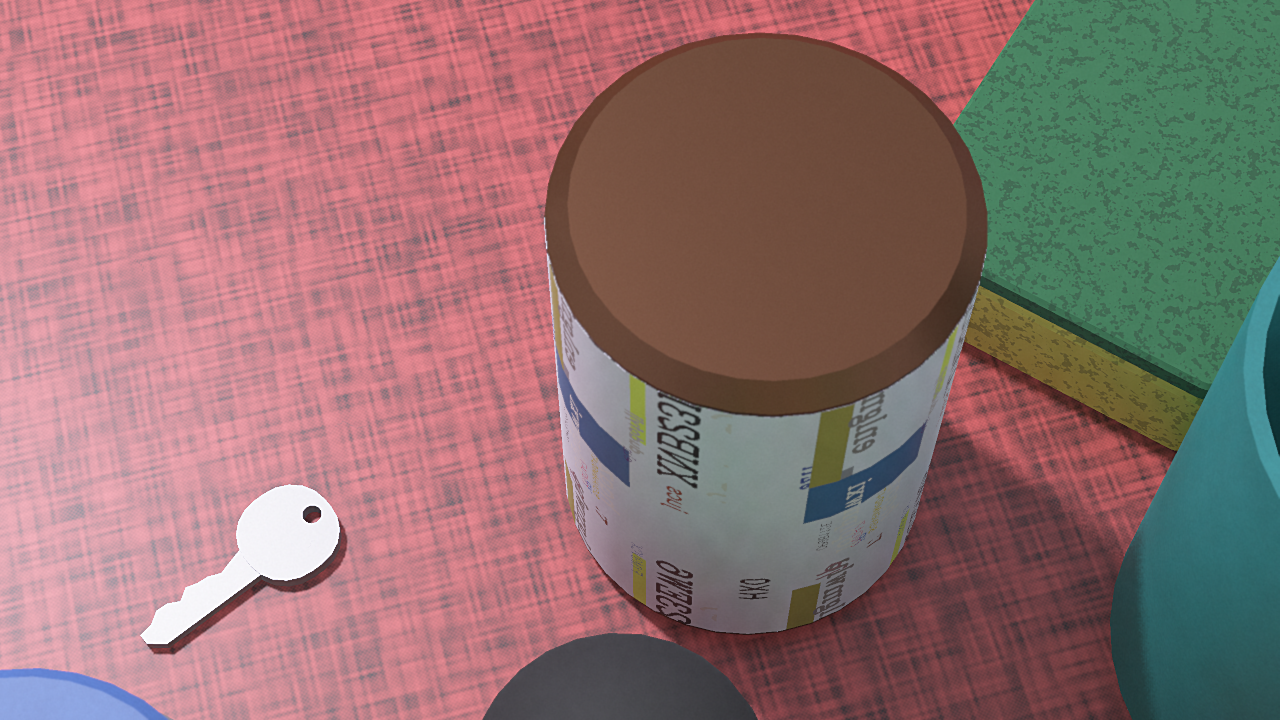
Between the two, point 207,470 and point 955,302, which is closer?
point 955,302

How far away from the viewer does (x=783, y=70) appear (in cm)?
37.6

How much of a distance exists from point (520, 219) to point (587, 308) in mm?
136

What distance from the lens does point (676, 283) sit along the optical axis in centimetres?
35.7

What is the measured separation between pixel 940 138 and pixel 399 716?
0.530 ft

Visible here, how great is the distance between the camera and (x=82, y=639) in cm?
44.6

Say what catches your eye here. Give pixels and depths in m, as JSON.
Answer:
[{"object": "can", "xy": [757, 323], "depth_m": 0.353}]

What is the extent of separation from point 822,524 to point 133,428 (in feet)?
0.519

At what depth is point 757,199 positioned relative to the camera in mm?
364

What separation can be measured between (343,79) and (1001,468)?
17.5 cm

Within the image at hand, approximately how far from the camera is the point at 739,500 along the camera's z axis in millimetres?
382

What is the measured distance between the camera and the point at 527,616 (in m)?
0.447

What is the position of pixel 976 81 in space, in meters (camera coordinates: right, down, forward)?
(0.077, -0.064, 0.507)

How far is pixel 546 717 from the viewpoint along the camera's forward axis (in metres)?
0.382

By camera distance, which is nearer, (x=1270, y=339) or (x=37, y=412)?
(x=1270, y=339)

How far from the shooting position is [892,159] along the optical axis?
0.367 metres

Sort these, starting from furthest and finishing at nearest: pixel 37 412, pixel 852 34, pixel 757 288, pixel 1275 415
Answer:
1. pixel 852 34
2. pixel 37 412
3. pixel 1275 415
4. pixel 757 288

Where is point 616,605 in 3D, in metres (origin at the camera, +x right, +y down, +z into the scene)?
(-0.005, 0.050, 0.448)
